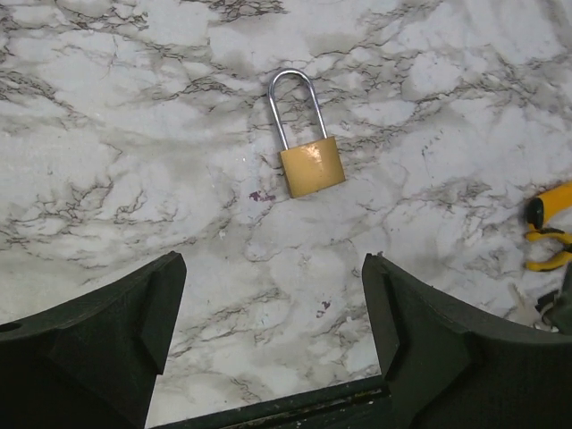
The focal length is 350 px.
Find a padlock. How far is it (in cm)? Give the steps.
Location: (313, 164)
Opposite edges: (286, 69), (319, 190)
Apparent size = sqrt((319 - 286)^2 + (190 - 69)^2) = 125 px
Physical size ≈ 11.4 cm
Depth = focal length * physical size / apparent size = 350 * 11.4 / 125 = 31.9 cm
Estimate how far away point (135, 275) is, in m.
0.113
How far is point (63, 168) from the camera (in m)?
0.274
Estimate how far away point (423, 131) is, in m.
0.381
